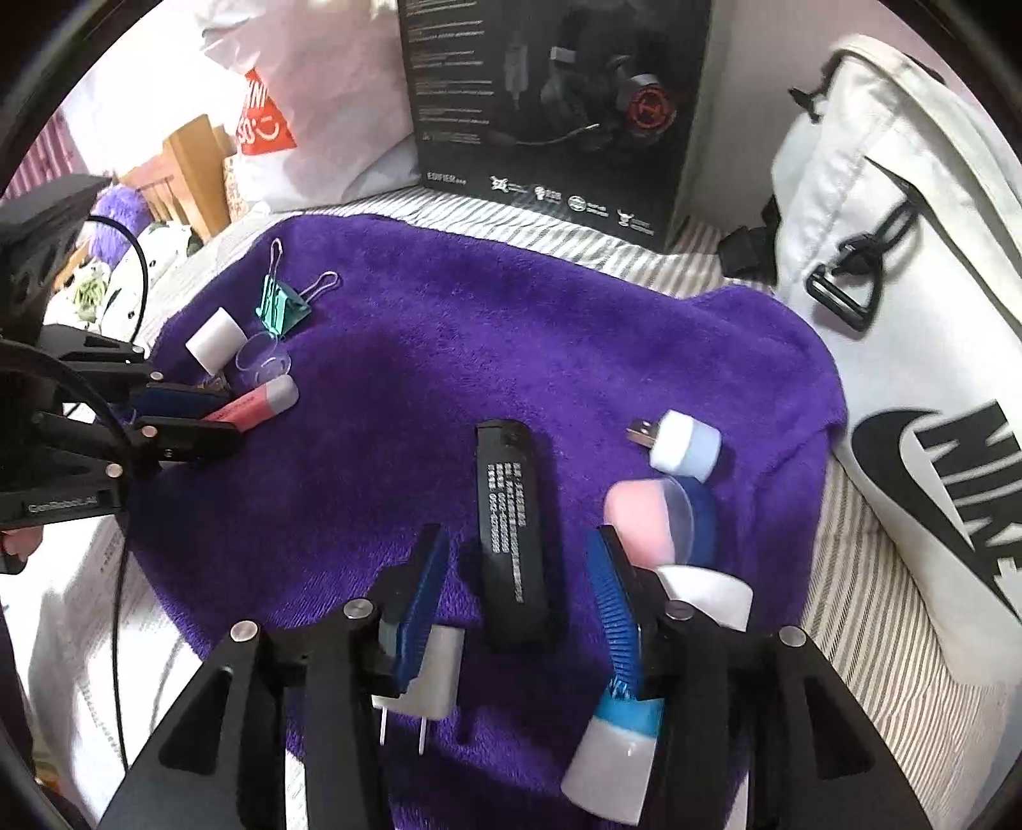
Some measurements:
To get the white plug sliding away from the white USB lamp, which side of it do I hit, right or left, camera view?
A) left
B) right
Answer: B)
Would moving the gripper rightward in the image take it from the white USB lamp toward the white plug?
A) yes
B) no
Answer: B)
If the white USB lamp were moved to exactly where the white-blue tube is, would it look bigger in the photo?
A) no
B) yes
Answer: B)
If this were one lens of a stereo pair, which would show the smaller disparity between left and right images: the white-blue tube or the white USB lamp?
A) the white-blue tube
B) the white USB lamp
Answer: B)
